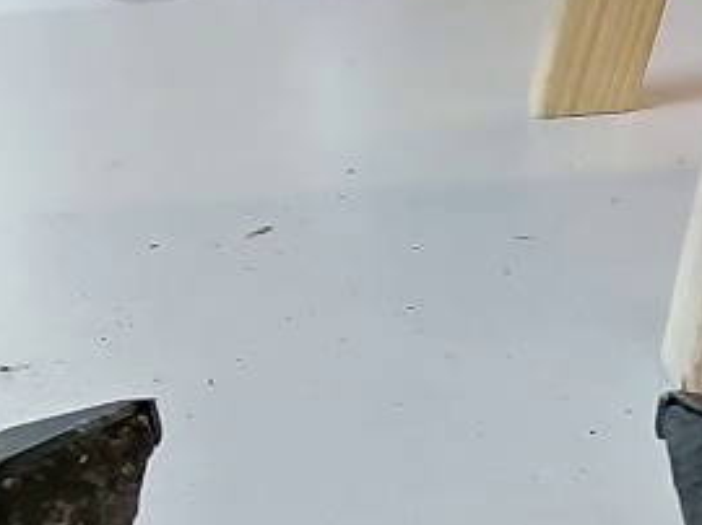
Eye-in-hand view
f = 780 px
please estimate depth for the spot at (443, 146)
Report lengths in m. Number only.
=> 0.321
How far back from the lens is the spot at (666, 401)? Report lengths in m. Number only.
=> 0.094
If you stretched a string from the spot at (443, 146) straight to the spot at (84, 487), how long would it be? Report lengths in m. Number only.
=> 0.258
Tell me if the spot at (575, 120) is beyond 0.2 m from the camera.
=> yes
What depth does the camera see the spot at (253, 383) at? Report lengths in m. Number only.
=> 0.190
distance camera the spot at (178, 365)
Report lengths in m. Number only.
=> 0.200
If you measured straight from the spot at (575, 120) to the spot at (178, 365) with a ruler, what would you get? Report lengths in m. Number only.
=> 0.205
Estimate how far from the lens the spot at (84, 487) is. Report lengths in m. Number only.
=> 0.081
